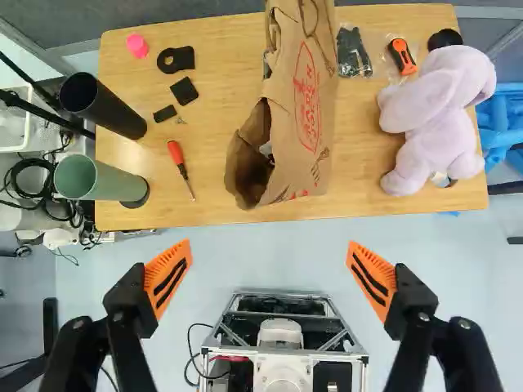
A gripper closing on the green cup at (82, 179) needs an opening of about eight centimetres.
Relative to the camera, the red screwdriver at (175, 150) sits at a depth of fifty-one centimetres.
